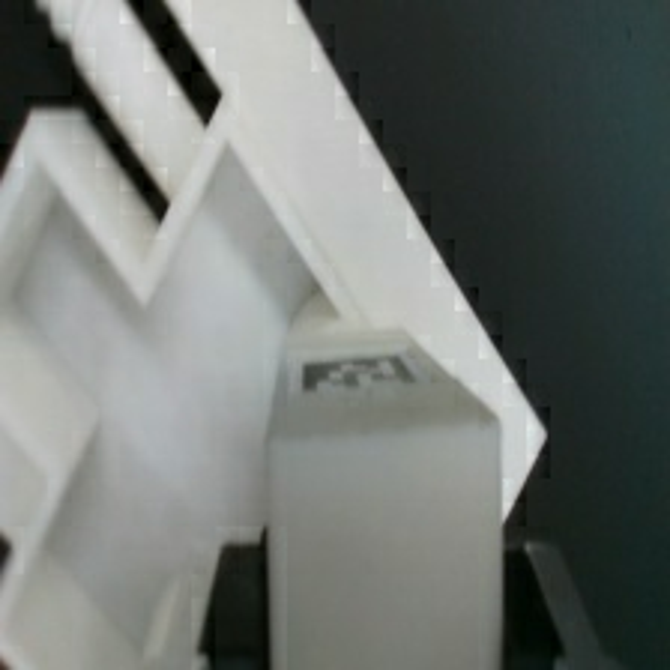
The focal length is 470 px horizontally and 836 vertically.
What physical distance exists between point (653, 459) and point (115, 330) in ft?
0.63

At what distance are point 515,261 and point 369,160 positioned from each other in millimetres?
65

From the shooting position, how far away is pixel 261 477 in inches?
6.17

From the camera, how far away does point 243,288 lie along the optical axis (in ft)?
0.48

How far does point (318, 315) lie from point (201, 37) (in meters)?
0.05

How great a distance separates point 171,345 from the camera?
5.80 inches

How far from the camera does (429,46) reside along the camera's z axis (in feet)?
0.48

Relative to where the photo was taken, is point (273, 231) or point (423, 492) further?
point (273, 231)

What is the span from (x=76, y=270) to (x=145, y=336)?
0.02m

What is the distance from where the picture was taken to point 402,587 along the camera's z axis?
0.217 feet

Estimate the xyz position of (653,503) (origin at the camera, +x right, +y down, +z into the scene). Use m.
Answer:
(0.119, 0.037, 0.180)

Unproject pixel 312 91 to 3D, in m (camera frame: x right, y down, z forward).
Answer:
(-0.007, -0.034, 0.119)

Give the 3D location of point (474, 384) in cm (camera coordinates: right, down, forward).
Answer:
(3.8, 0.9, 13.4)

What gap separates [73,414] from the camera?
0.458 feet

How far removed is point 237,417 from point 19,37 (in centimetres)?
8.6

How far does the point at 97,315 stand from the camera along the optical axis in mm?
143

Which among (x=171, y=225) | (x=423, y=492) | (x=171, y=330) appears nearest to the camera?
(x=423, y=492)

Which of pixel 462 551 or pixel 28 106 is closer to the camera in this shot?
pixel 462 551

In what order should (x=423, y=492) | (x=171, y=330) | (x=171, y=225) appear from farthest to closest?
(x=171, y=330) → (x=171, y=225) → (x=423, y=492)

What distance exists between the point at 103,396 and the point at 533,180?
0.14 meters

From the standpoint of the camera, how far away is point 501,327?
0.533 ft

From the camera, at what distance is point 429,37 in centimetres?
14.6

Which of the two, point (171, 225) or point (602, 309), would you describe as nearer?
point (171, 225)
